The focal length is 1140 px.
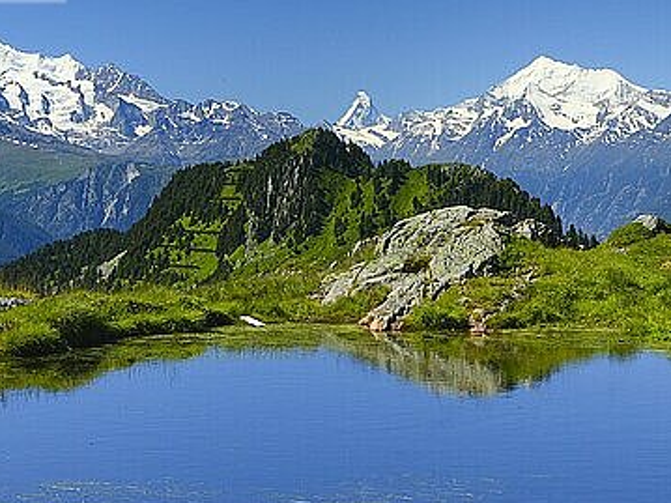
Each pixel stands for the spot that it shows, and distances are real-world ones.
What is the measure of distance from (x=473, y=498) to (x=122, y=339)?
35761 mm

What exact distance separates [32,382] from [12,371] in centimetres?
334

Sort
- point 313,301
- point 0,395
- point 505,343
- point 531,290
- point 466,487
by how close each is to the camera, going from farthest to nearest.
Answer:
1. point 313,301
2. point 531,290
3. point 505,343
4. point 0,395
5. point 466,487

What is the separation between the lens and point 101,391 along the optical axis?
3399 centimetres

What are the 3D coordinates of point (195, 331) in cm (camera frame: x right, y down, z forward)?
(-715, 410, 5824)

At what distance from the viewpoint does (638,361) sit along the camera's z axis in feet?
126

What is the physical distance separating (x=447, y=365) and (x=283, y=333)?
17499mm

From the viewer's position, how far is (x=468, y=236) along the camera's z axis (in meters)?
68.2

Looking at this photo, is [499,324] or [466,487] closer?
[466,487]

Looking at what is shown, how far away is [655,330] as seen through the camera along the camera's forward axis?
46576 millimetres

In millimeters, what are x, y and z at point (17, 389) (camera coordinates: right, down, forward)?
(-9513, 4141, 34259)

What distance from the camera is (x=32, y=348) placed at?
44.0 metres

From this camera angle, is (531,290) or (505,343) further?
(531,290)

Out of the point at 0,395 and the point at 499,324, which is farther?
the point at 499,324

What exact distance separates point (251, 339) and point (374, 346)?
724 centimetres

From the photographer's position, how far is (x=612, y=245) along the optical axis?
75.8m

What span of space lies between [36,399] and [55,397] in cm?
60

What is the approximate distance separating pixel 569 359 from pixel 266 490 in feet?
71.4

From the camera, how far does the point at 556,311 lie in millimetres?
54222

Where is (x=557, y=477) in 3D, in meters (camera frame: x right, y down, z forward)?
(4.01, 4.08, 20.57)

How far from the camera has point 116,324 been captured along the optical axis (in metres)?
53.2

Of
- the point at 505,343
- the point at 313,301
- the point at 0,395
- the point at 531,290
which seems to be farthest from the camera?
the point at 313,301

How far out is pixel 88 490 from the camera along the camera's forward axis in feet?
67.3
